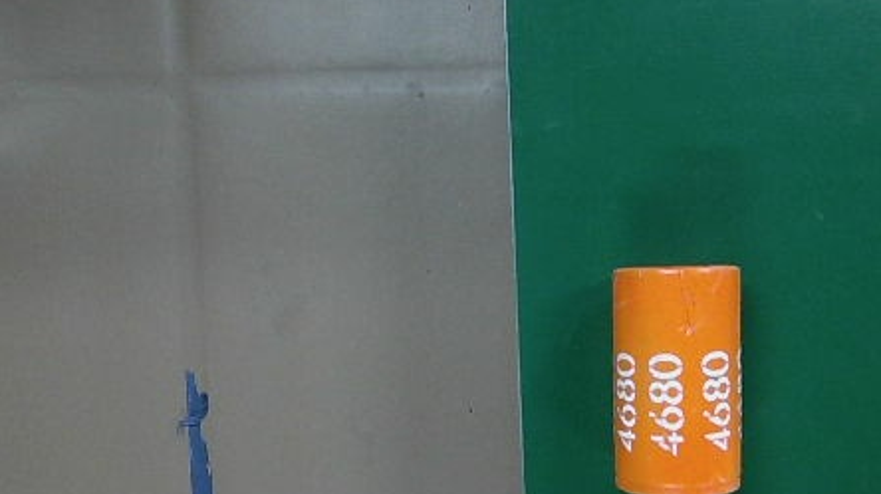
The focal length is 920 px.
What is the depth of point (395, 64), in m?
0.420
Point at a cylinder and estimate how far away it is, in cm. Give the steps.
Pixel: (677, 314)
Edge pixels: (614, 382), (741, 382)
Size in the image = 741 - 614 = 127 px
Real size ≈ 4.7 cm
Distance = focal length × real size / size in the image = 920 × 4.7 / 127 = 34.0 cm
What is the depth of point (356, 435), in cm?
43.5
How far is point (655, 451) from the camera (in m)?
0.332
